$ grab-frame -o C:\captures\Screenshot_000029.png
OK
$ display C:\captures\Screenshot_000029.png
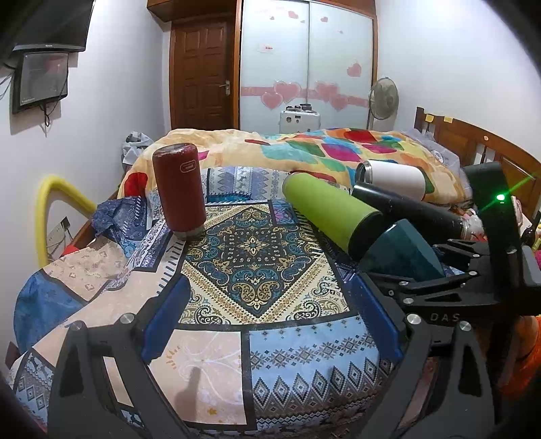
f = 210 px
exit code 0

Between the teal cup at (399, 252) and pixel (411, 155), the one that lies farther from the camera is pixel (411, 155).
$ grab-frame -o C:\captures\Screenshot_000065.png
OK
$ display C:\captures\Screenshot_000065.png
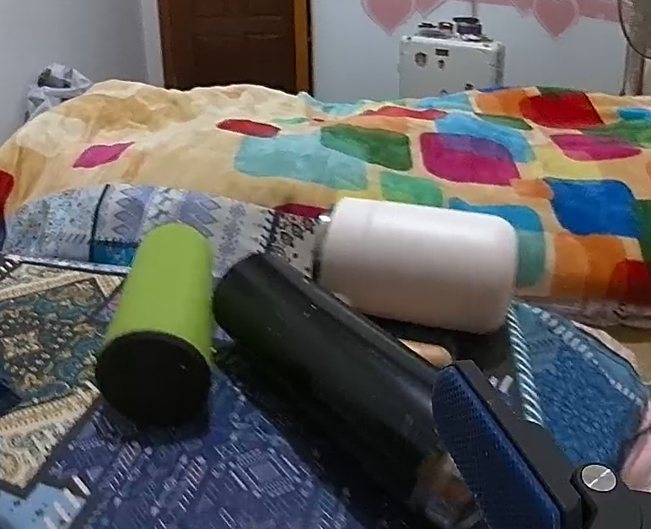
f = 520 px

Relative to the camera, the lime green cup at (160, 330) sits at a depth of 25.6 centimeters.
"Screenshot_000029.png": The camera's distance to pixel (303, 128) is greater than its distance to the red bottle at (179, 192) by 145.3 centimeters.
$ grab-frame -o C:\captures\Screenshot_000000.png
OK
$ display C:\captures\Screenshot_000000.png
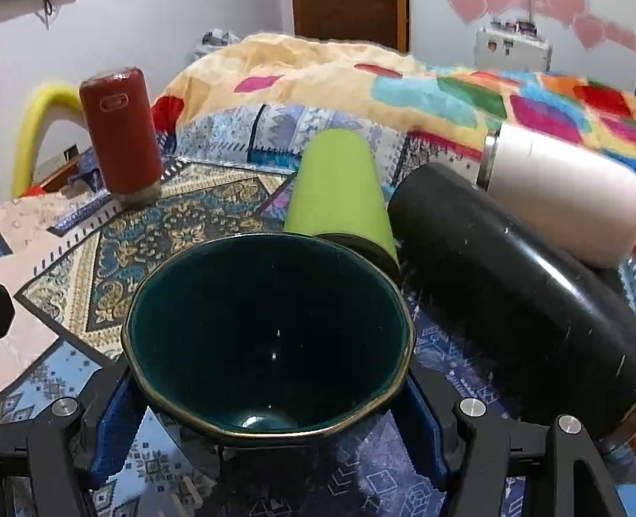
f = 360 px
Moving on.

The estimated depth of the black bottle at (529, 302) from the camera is 14.6 centimeters.
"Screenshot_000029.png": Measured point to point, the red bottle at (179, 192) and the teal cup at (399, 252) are 24.0 centimeters apart.
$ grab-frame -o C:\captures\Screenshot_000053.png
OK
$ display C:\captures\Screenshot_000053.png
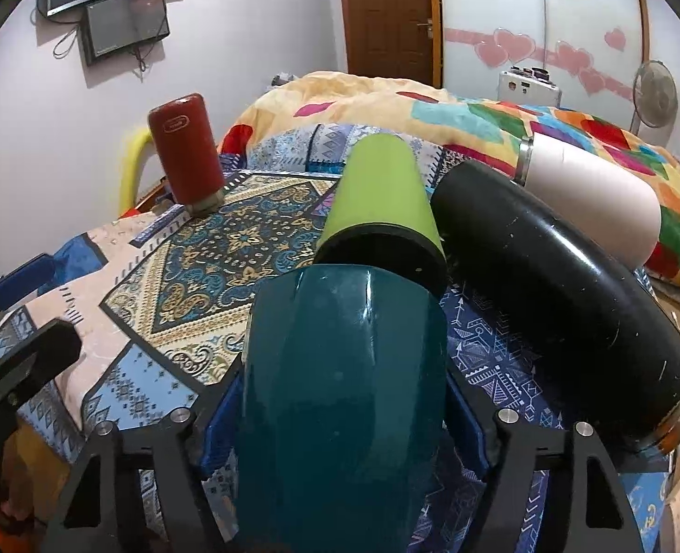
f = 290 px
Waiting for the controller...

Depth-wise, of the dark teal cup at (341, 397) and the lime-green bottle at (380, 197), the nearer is the dark teal cup.
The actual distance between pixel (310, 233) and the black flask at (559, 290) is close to 17.9 centimeters.
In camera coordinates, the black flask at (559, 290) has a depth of 10.1 centimeters.
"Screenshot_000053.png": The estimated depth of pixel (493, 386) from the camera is 12.0 centimeters.
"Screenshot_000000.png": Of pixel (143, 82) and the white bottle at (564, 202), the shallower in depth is the white bottle at (564, 202).
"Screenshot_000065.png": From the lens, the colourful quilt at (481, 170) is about 77.7 centimeters away.
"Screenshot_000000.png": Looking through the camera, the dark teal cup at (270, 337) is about 13.0 centimeters away.
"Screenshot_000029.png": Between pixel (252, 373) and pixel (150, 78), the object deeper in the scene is pixel (150, 78).
